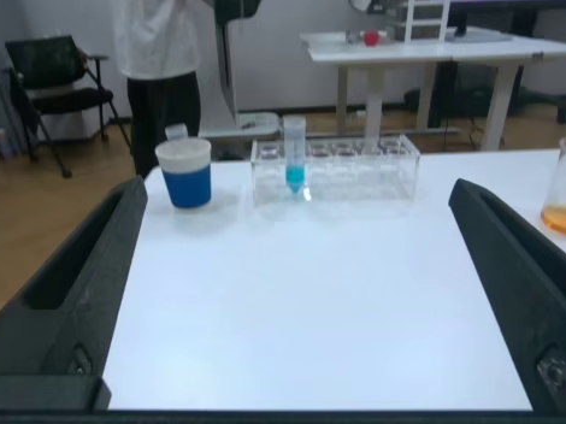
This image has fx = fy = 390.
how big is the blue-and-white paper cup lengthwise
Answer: about 10.0 centimeters
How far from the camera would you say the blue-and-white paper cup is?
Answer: about 56.4 centimeters
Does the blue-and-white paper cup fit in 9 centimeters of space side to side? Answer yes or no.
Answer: yes
